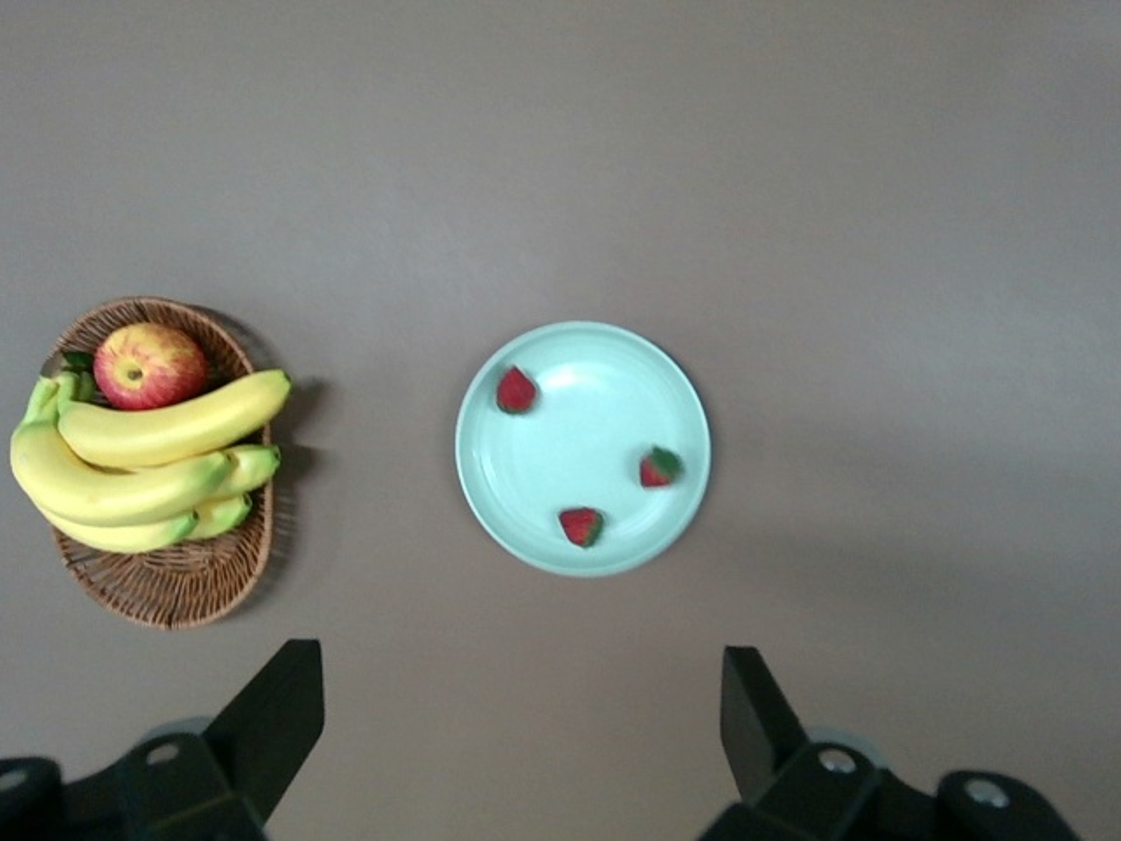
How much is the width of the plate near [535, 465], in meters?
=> 0.20
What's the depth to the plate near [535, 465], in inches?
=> 22
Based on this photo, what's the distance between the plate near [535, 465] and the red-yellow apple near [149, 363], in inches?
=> 12
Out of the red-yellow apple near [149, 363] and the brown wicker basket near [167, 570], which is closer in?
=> red-yellow apple
